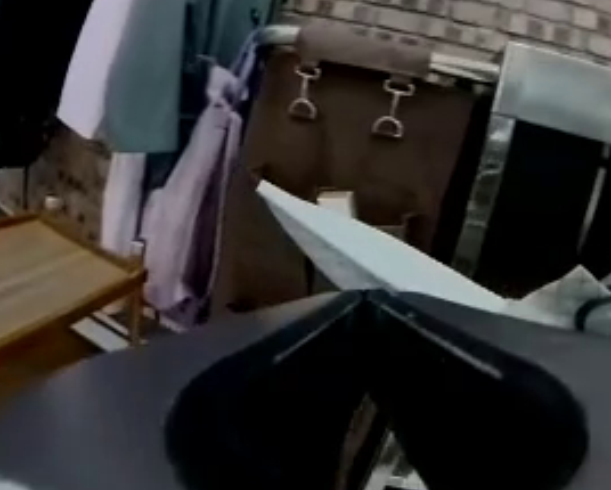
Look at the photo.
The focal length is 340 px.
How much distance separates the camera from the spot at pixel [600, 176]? ~305 mm.
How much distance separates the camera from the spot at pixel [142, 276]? ~541 mm.
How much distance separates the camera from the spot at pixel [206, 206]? ~651 mm.
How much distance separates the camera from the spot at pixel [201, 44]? ~584 mm.
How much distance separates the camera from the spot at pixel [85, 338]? ~672 mm.
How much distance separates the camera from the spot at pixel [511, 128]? ~299 mm.
